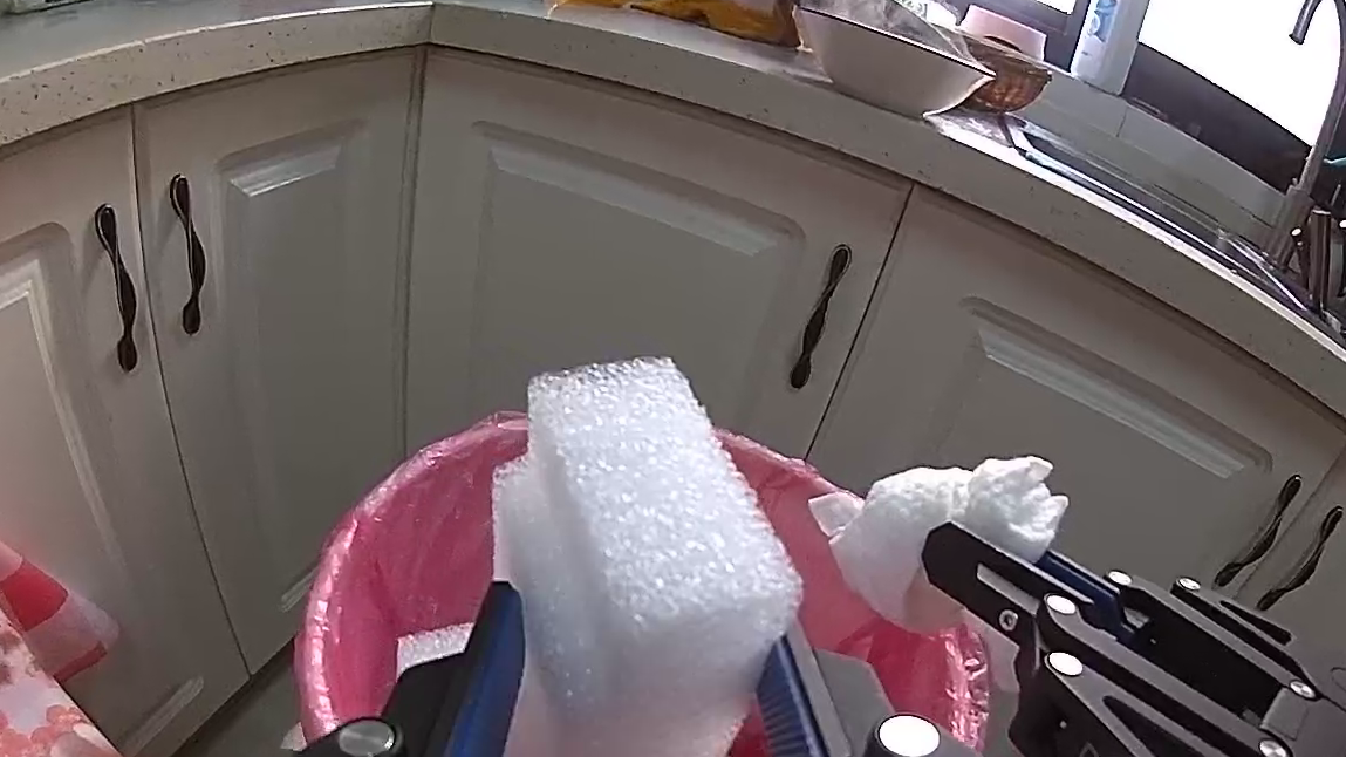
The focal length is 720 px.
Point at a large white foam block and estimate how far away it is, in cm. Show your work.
Location: (649, 566)
Edges: (522, 597), (799, 601)
Apparent span = √((799 − 522)² + (601 − 597)²) = 277 px
Real span ≈ 4.3 cm
Depth = focal length × real span ÷ apparent span = 720 × 4.3 ÷ 277 = 11.2 cm
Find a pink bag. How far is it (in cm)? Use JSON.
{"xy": [408, 561], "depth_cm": 28.2}
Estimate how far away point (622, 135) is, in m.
0.55
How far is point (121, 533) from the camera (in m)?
0.48
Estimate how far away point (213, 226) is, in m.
0.47
